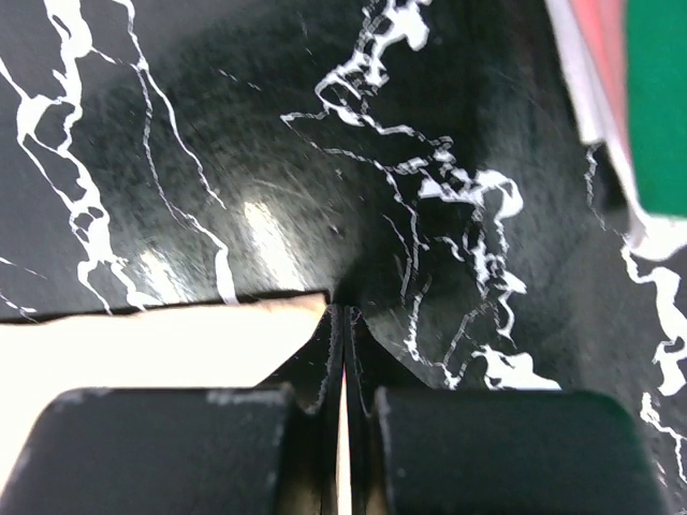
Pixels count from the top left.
[request] Depth estimate for the spot at pixel (193, 60), please. I need it in mm. A rough figure will do.
[reply] 123 millimeters
[request] At what distance from the camera does the spot at pixel (613, 293) appear? I need it in mm. A rough figure will do.
[reply] 138 millimeters
[request] From this vantage point, how far off is the spot at pixel (333, 54)? I need it in mm. A rough figure will do.
[reply] 118 millimeters
